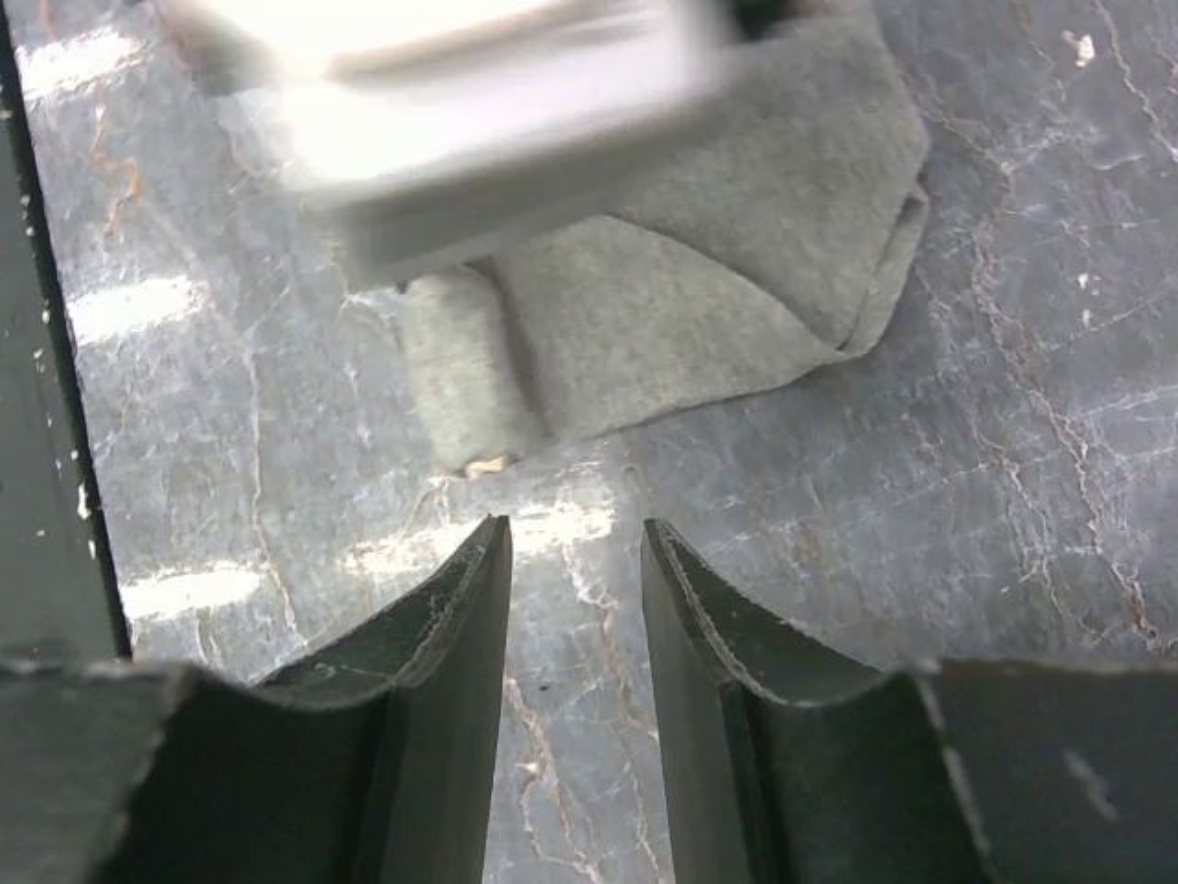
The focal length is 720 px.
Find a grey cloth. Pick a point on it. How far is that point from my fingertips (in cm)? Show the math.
Where the fingertips would meet: pixel (576, 544), depth ≈ 14.9 cm
Grey cloth: pixel (755, 266), depth ≈ 22.3 cm
Forward = object depth − fingertip depth = 22.3 − 14.9 = 7.4 cm
Right of the fingertips ≈ 5.4 cm
Down from the fingertips ≈ -7.6 cm
Distance = √(forward² + right² + down²) = √(7.4² + 5.4² + (-7.6)²) = 11.9 cm
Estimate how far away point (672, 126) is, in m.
0.069
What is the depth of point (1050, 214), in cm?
20.6
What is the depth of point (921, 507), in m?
0.218
